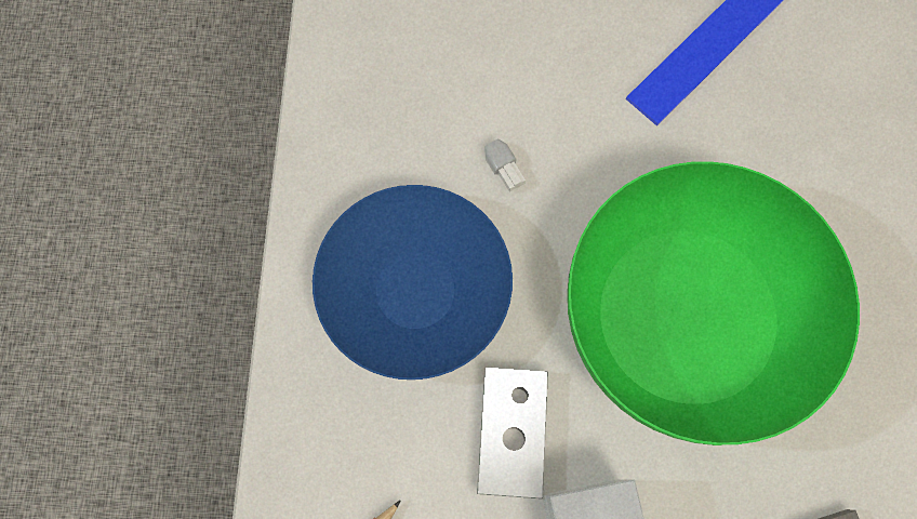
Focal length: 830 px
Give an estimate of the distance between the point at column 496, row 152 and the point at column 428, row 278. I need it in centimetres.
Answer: 9.2 cm
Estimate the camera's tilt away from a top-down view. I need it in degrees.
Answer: 15 degrees
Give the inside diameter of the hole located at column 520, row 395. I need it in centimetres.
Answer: 1.0 cm
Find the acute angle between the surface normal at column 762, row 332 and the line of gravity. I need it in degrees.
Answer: 0 degrees
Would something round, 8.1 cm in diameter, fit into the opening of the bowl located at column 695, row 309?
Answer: Yes
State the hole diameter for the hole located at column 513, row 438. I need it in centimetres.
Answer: 1.4 cm
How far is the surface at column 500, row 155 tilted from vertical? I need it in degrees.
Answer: 90 degrees
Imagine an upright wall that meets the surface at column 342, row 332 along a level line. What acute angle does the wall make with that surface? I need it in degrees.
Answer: 46 degrees
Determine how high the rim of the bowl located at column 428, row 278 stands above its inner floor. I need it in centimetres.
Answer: 2.9 cm
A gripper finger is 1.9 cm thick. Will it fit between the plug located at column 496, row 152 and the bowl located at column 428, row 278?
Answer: Yes
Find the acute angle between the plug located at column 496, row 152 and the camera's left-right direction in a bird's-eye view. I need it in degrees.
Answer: 60 degrees
